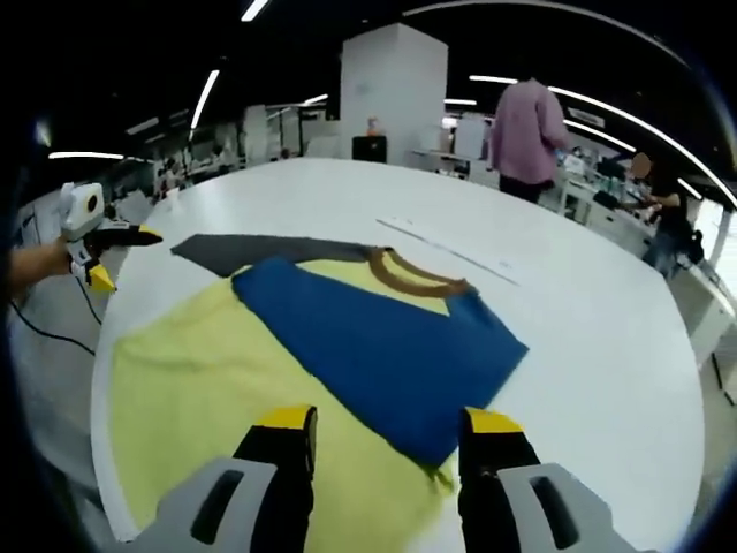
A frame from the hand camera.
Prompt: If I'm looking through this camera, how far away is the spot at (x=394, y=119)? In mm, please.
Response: around 2285 mm

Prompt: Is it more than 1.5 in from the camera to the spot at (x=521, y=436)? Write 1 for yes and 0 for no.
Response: 1

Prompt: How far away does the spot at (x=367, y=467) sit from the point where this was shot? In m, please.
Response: around 0.129 m

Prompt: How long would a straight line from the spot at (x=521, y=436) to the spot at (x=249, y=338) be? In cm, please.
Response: around 23.0 cm

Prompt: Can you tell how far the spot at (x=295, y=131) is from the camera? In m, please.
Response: around 4.175 m

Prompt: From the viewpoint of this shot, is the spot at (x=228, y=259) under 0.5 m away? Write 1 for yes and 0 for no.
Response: 1

